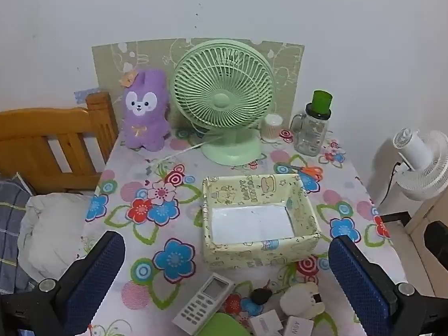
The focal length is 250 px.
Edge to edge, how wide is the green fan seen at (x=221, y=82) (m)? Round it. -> About 0.21 m.
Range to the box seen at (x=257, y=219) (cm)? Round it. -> The box seen at (x=257, y=219) sits about 51 cm away.
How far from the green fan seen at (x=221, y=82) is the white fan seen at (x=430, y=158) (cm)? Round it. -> They're about 80 cm apart.
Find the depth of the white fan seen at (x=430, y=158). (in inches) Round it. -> Looks like 26 in.
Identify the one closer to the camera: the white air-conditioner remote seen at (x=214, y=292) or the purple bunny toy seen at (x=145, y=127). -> Pretty sure it's the white air-conditioner remote.
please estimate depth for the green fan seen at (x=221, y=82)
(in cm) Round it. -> It's about 45 cm away.
